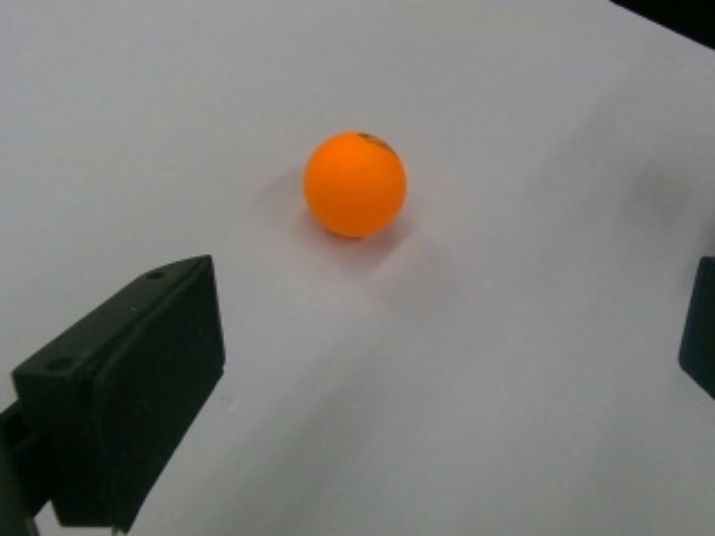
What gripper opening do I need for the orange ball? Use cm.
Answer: 3.8 cm.
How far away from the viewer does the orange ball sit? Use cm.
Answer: 17.7 cm.
